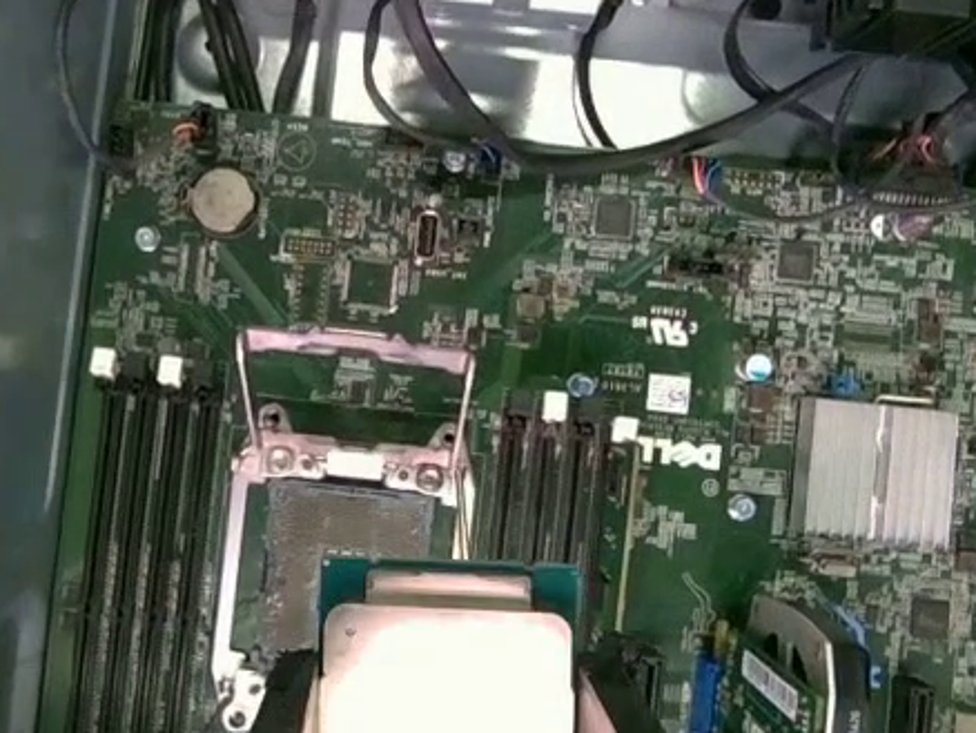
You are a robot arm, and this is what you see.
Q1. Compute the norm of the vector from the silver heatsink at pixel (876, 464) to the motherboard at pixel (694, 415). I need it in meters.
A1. Roughly 0.055 meters

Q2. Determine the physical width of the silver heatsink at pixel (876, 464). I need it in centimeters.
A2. Roughly 4.6 centimeters

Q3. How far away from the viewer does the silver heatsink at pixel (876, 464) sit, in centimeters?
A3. Roughly 26.5 centimeters

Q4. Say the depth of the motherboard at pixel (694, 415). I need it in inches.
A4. Roughly 10.9 inches

